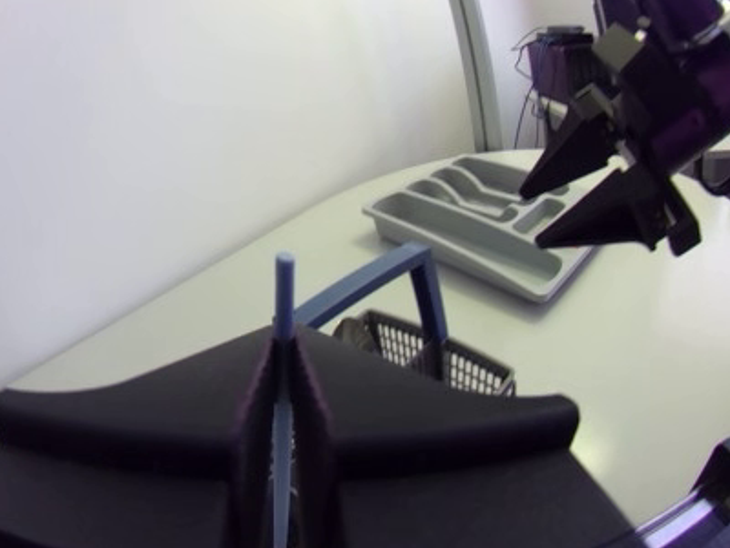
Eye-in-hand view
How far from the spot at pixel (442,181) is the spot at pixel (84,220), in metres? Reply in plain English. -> The real-world distance between the spot at pixel (84,220) and the spot at pixel (442,181) is approximately 0.631 meters.
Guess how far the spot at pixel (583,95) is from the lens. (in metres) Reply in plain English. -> The camera sees the spot at pixel (583,95) at a depth of 0.259 meters.
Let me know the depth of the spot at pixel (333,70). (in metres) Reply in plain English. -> From the viewpoint of this photo, the spot at pixel (333,70) is 0.861 meters away.
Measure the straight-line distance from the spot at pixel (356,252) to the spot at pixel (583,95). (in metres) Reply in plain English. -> The real-world distance between the spot at pixel (356,252) and the spot at pixel (583,95) is approximately 0.477 meters.
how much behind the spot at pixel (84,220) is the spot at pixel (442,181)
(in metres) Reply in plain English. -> The additional distance from the camera to the spot at pixel (442,181), beyond the spot at pixel (84,220), is 0.168 meters.
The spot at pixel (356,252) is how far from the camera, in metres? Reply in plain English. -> Looking through the camera, the spot at pixel (356,252) is about 0.690 meters away.
